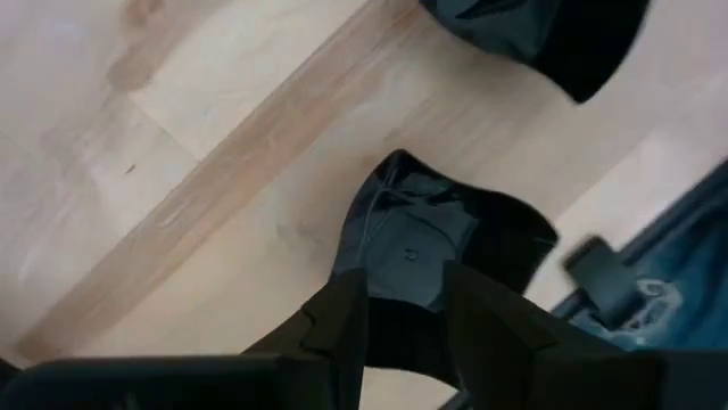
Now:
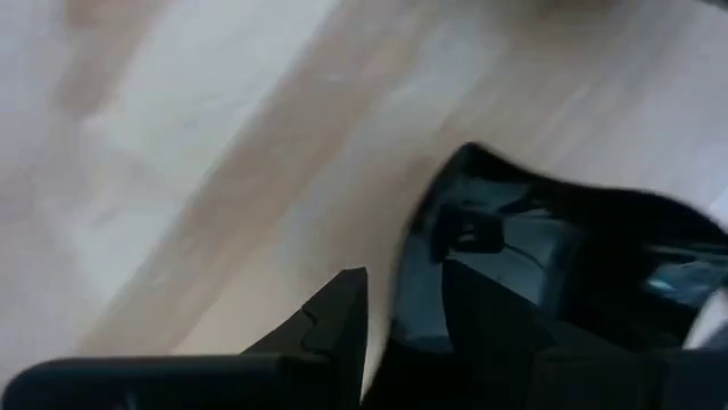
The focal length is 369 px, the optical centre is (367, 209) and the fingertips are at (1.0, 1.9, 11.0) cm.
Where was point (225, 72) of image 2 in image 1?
[239, 76]
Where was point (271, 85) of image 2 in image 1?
[272, 90]
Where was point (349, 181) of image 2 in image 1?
[317, 167]
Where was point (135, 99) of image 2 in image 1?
[169, 85]
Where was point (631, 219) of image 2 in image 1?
[504, 216]
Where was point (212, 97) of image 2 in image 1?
[227, 92]
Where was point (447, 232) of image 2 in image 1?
[380, 212]
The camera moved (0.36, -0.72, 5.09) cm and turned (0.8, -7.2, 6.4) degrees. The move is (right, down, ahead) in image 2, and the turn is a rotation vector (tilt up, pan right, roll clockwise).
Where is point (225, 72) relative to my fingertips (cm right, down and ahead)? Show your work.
Match in image 1: (239, 76)
Lens distortion: small
Without the rotation = (239, 76) rotated by (-0.8, 7.2, -6.4) degrees = (276, 98)
Parallax in x = 276 − 225 = 51 px
Pixels from centre = 276 − 367 = -91 px
Depth = (focal length × move right − pixels from centre × move ahead) / parallax = (369 × 0.36 − (-91) × 5.09) / 51 = (132.84 − (-463.19)) / 51 = 596.03 / 51 = 11.7 cm
Right of the camera = (x − centre x) × depth / focal length = (225 − 367) × 11.7 / 369 = -4.5 cm
Down from the camera = (y − centre y) × depth / focal length = (72 − 209) × 11.7 / 369 = -4.3 cm
From the fingertips = (right, down, depth) − fingertips = (-4.5, -4.3, 11.7) − (1.0, 1.9, 11.0) = (-5.5, -6.2, 0.7) cm
Is that point where the fingertips would close? no
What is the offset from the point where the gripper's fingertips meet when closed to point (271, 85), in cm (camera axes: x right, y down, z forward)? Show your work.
Match in image 1: (272, 90)
Lens distortion: small
Without the rotation = (272, 90) rotated by (-0.8, 7.2, -6.4) degrees = (308, 107)
Parallax in x = 308 − 271 = 37 px
Pixels from centre = 308 − 367 = -59 px
Depth = (focal length × move right − pixels from centre × move ahead) / parallax = (369 × 0.36 − (-59) × 5.09) / 37 = (132.84 − (-300.31)) / 37 = 433.15 / 37 = 11.7 cm
Right of the camera = (x − centre x) × depth / focal length = (271 − 367) × 11.7 / 369 = -3.0 cm
Down from the camera = (y − centre y) × depth / focal length = (85 − 209) × 11.7 / 369 = -3.9 cm
From the fingertips = (right, down, depth) − fingertips = (-3.0, -3.9, 11.7) − (1.0, 1.9, 11.0) = (-4.0, -5.8, 0.7) cm
Is that point where the fingertips would close? no
